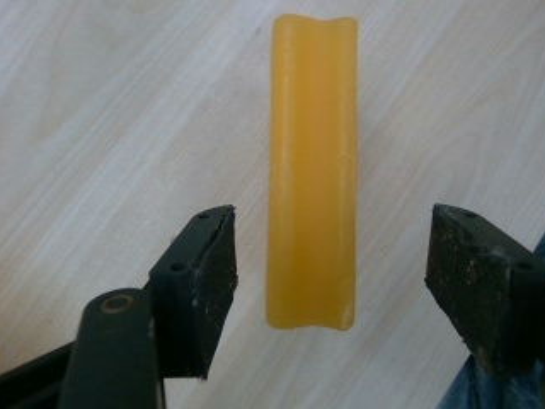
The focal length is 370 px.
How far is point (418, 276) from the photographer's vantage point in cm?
18.8

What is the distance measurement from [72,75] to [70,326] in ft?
0.405

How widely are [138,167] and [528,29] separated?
229 millimetres

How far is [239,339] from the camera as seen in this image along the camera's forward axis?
0.185 m

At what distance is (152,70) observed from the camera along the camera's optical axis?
194mm

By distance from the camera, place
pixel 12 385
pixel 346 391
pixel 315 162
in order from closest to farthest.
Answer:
pixel 12 385, pixel 315 162, pixel 346 391

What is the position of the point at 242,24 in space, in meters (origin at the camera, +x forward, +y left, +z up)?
(0.197, 0.015, 0.095)

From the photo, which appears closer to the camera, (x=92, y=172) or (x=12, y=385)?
(x=12, y=385)

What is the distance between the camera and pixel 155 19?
19.6 centimetres

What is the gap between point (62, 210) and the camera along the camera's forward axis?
0.189m

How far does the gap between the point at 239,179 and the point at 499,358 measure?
14.4 cm

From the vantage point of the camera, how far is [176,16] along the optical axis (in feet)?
0.645

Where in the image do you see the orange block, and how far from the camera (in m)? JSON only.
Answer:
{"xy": [312, 171], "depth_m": 0.120}

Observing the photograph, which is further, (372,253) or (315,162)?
(372,253)

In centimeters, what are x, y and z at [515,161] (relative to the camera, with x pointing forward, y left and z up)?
(19.3, -13.5, 2.4)

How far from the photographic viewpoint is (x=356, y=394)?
0.184 m

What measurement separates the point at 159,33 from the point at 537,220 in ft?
0.742

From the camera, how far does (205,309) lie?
7.7 centimetres
